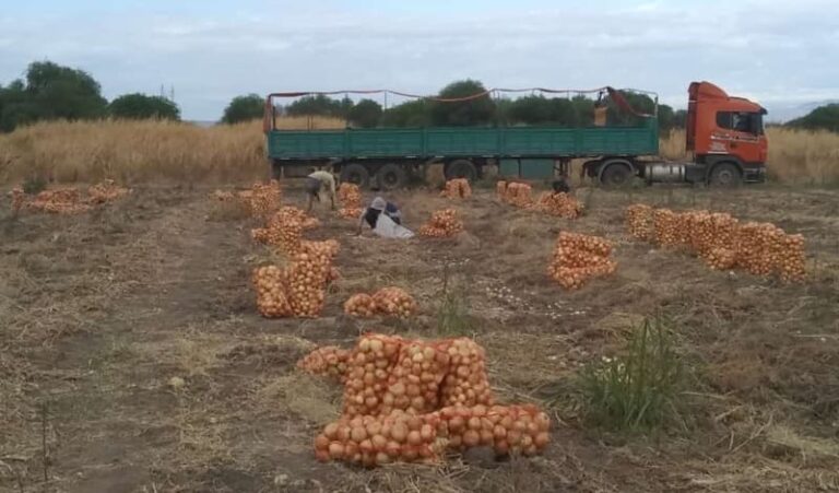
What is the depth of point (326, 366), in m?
6.19
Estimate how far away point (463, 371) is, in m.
4.97
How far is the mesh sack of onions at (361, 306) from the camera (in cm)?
818.0
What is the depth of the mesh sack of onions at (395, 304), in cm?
810.9
